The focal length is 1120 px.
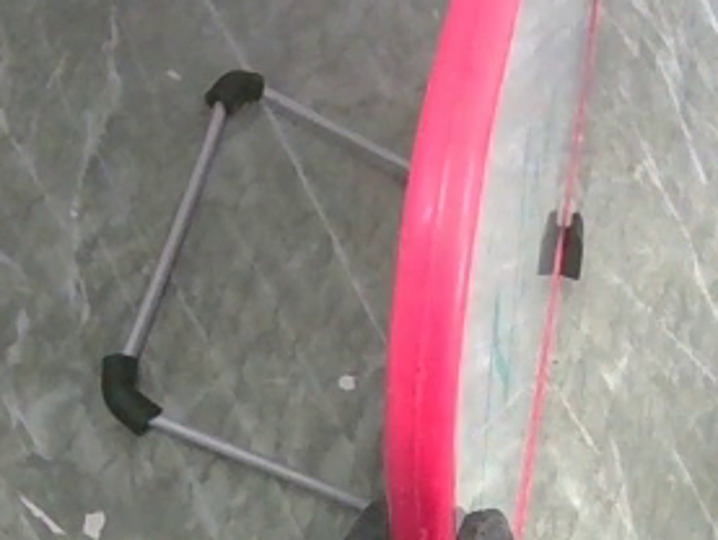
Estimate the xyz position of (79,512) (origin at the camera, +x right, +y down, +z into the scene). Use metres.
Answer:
(-0.082, 0.072, 0.335)

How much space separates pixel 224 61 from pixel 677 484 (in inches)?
10.53

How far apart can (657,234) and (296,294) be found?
0.23 m

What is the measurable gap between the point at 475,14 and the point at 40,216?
28.9 centimetres

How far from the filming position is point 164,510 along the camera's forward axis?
13.79 inches

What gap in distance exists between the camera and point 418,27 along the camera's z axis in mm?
535

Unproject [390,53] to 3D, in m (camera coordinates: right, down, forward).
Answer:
(0.016, -0.095, 0.516)

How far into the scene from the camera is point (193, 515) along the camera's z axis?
1.166ft

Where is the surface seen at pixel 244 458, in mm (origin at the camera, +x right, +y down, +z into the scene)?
(-37, 63, 373)

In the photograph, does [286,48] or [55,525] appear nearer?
[55,525]

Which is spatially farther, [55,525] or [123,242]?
[123,242]

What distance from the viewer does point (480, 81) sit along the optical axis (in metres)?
0.10

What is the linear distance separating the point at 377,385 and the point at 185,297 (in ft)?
0.26

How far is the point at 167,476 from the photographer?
1.170 feet

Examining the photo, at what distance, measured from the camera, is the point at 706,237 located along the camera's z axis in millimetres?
600

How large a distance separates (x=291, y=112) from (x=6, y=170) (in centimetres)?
12.4

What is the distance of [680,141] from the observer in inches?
24.75

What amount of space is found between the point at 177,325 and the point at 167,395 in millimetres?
27

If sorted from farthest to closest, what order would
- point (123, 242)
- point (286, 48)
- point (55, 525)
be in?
point (286, 48)
point (123, 242)
point (55, 525)

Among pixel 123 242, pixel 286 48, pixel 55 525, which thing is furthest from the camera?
pixel 286 48

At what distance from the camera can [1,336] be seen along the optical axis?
1.145ft

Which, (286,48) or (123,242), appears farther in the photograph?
(286,48)

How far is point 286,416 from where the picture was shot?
0.39m
